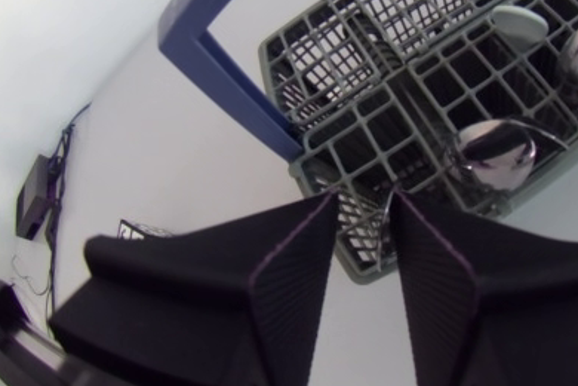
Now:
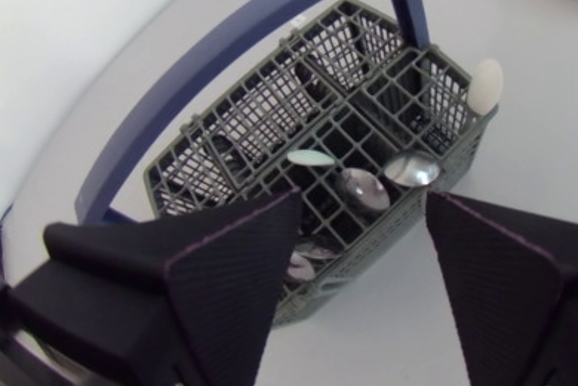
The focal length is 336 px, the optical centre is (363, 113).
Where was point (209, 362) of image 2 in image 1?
on the gripper
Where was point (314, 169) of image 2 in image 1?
[508, 46]
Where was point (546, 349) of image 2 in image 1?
on the gripper
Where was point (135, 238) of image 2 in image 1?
on the gripper
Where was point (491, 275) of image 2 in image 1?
on the gripper
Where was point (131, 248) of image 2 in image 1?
on the gripper
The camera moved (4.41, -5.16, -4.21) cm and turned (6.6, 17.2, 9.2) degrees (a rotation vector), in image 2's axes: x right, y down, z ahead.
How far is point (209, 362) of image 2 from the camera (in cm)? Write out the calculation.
Match in image 1: it moves with the camera, so can't triangulate
Depth by eye ~ 4.8 cm
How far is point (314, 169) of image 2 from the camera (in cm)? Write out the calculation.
Match in image 1: (508, 46)
Lens distortion: too large to triangulate
Depth by eye ~ 19.2 cm
